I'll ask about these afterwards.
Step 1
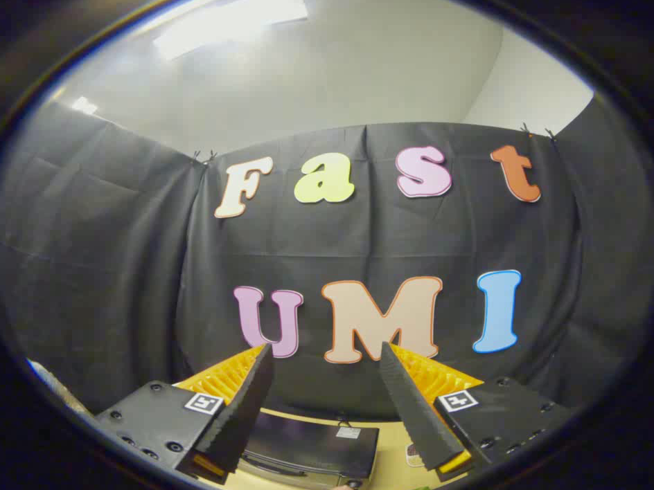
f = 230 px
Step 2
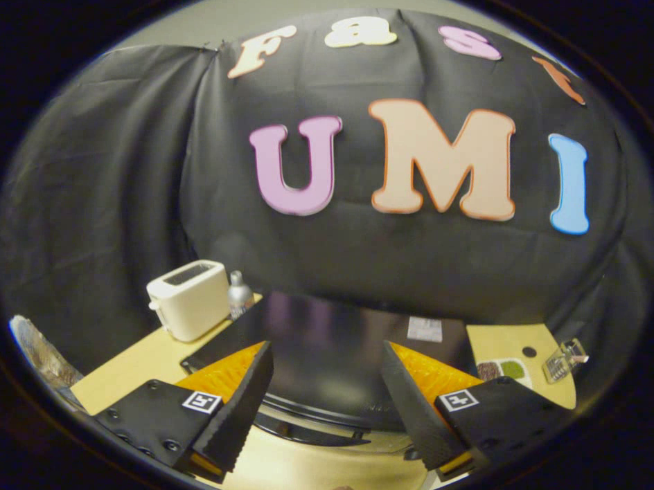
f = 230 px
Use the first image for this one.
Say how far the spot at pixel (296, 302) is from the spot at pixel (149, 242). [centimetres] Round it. 71 centimetres
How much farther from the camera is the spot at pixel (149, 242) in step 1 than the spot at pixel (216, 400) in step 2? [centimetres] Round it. 71 centimetres
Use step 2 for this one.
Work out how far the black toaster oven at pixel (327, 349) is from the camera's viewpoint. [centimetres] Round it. 24 centimetres
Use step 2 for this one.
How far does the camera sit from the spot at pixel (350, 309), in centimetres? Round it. 33 centimetres
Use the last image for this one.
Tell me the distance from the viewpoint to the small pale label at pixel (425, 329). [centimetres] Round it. 27 centimetres
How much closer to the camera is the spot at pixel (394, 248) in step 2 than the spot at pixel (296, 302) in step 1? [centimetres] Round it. 16 centimetres
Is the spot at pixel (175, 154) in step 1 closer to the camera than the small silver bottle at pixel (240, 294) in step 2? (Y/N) N
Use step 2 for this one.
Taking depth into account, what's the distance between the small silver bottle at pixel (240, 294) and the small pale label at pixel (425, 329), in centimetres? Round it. 39 centimetres
